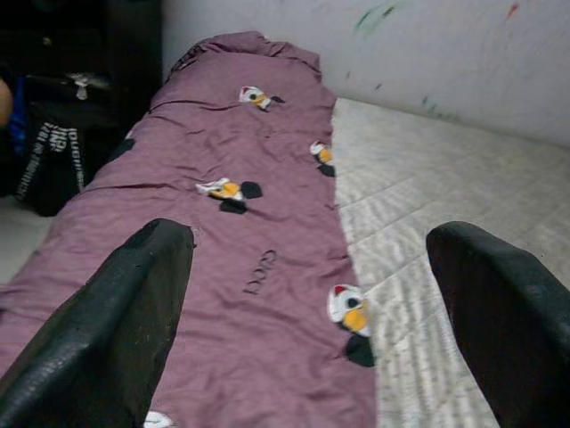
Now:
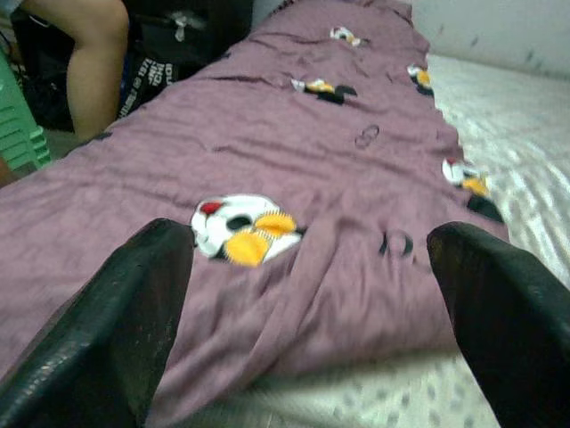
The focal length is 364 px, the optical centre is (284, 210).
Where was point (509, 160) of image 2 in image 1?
[393, 260]
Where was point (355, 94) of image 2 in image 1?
[259, 194]
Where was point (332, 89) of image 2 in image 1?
[236, 192]
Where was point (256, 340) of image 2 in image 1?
out of view
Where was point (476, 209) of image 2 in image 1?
[351, 356]
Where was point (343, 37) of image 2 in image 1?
[253, 96]
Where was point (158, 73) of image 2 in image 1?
[62, 138]
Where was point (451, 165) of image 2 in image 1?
[337, 295]
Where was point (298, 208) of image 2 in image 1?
[190, 404]
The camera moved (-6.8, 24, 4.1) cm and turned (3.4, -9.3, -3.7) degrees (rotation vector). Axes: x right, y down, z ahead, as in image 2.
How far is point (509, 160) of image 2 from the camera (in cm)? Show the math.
In image 1: (393, 260)
Lens distortion: small
Without the rotation = (393, 260) rotated by (-3.4, 9.3, 3.7) degrees = (458, 296)
Disparity in y = 296 - 160 = 136 px
Pixels from centre = 296 - 210 = 86 px
Depth = (focal length · move down - pixels from centre · move ahead) / disparity = (364 · 24 - 86 · 4.1) / 136 = (8736 - 352.6) / 136 = 8383.4 / 136 = 61.6 cm
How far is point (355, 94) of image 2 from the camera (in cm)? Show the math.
In image 1: (259, 194)
Lens distortion: small
Without the rotation = (259, 194) rotated by (-3.4, 9.3, 3.7) degrees = (319, 216)
Disparity in y = 216 - 94 = 122 px
Pixels from centre = 216 - 210 = 6 px
Depth = (focal length · move down - pixels from centre · move ahead) / disparity = (364 · 24 - 6 · 4.1) / 122 = (8736 - 24.6) / 122 = 8711.4 / 122 = 71.4 cm
